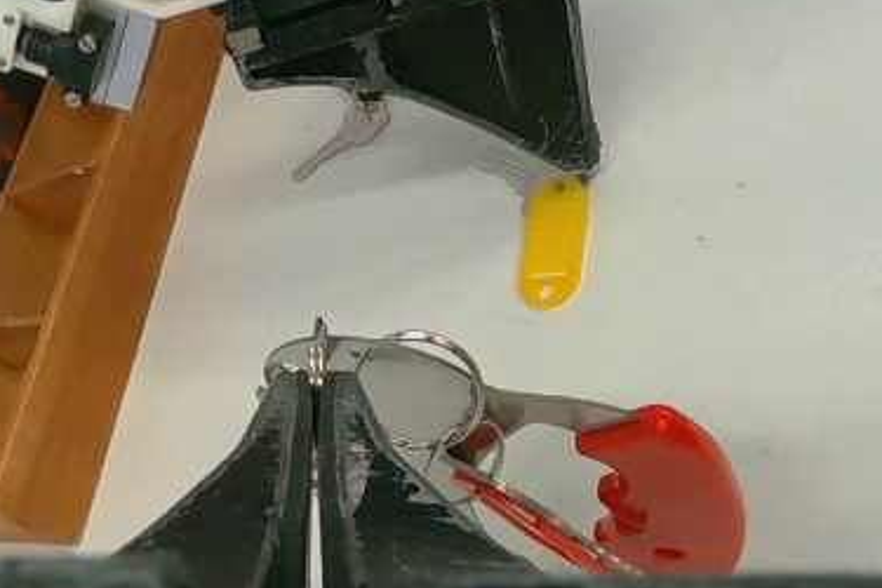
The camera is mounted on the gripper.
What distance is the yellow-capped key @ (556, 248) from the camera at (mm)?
about 310 millimeters
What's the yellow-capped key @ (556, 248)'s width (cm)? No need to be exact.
about 2 centimeters
